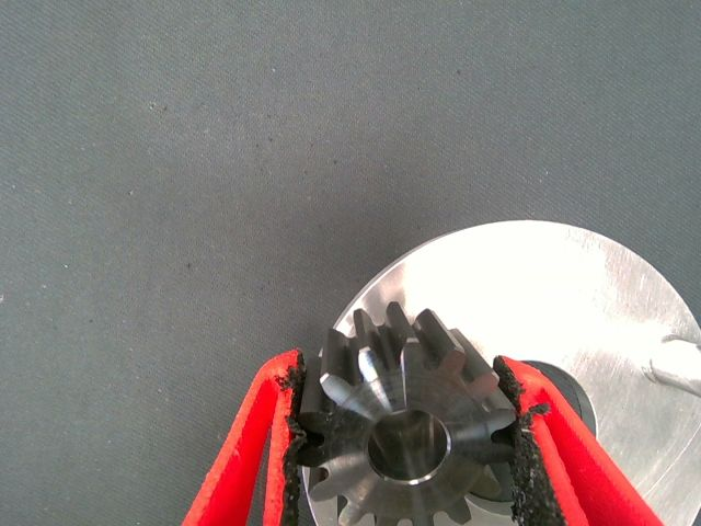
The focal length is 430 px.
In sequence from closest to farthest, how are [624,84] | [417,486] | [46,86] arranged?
[417,486], [46,86], [624,84]

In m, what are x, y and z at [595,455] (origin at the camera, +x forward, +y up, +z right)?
(0.069, -0.031, 0.039)

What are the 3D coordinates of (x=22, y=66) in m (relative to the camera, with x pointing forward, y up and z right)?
(0.123, 0.059, -0.098)

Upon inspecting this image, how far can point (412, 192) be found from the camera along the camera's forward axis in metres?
0.137

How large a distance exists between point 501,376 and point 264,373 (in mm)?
49

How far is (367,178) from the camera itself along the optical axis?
135mm

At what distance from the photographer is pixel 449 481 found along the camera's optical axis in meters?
0.080

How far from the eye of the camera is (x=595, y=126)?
0.144 meters

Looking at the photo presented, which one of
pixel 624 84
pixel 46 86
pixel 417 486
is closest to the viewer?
pixel 417 486

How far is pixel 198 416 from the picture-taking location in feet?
0.450

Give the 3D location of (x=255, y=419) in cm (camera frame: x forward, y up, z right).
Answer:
(7.6, -2.7, -1.8)

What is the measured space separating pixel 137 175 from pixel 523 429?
12.3 cm

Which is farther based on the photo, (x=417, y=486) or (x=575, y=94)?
(x=575, y=94)

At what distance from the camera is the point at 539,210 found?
143mm

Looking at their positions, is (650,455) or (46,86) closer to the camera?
(46,86)

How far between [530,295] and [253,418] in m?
0.098

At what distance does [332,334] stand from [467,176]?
75 mm

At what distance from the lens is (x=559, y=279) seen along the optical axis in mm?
139

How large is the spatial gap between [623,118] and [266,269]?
132 mm

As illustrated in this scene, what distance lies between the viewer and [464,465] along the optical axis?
0.079 m

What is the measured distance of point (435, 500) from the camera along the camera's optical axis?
8.0 cm

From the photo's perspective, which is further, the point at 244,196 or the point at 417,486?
the point at 244,196
